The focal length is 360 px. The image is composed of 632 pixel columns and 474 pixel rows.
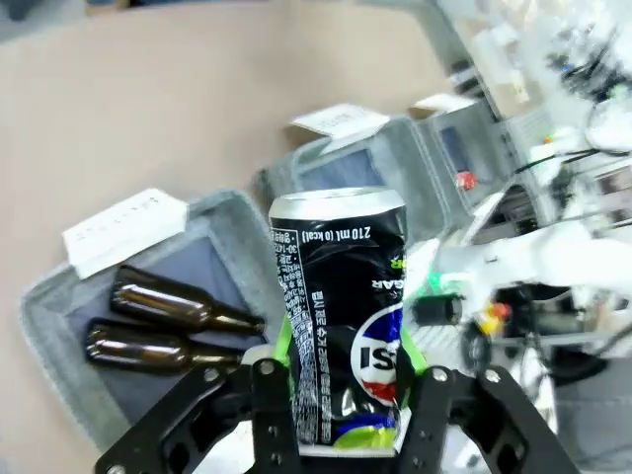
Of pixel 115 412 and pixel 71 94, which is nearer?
pixel 115 412

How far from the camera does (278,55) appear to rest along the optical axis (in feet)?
1.906

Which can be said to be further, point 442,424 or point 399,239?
point 399,239

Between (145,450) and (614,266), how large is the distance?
83.5 centimetres

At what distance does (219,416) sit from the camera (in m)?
0.107

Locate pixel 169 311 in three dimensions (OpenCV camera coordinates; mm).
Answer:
(-161, 75, 366)

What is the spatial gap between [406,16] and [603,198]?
2.275 m

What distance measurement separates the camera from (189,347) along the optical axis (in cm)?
37.7

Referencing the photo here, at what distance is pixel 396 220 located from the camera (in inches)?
4.40

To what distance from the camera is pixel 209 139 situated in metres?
0.485

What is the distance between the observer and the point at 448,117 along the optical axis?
812 millimetres

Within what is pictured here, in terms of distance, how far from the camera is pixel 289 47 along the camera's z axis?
0.597 metres

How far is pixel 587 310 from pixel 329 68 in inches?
80.28

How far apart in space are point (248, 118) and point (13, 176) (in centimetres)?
35.5

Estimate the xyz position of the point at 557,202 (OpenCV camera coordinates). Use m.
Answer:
(1.383, -0.228, 1.725)

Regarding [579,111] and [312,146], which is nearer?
[312,146]

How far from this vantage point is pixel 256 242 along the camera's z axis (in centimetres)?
43.4

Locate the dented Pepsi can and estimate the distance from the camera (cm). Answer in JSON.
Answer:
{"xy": [341, 316], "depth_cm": 12.0}
